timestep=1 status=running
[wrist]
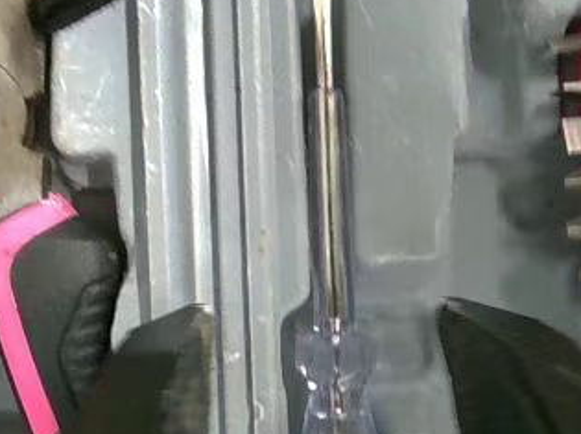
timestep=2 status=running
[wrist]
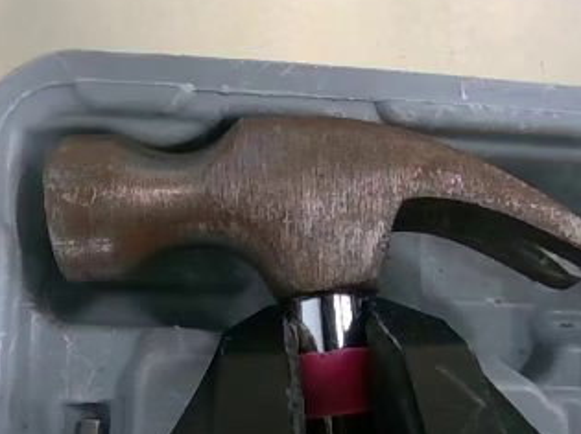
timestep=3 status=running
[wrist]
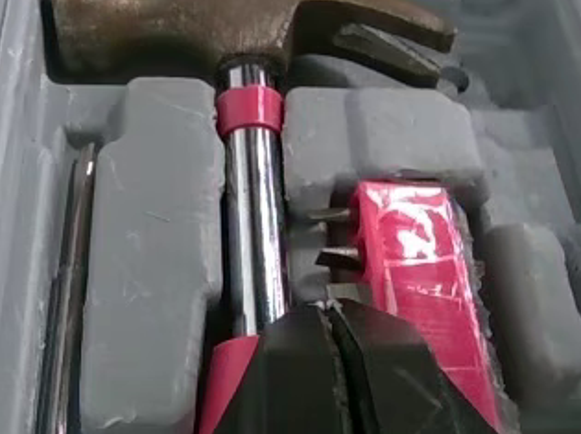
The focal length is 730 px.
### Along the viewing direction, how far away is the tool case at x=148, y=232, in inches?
4.3 in

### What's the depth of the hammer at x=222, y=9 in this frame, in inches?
5.1 in

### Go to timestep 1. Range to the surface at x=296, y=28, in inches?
4.5 in

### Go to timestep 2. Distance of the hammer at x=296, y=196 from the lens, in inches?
3.6 in

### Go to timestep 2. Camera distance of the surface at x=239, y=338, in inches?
3.4 in

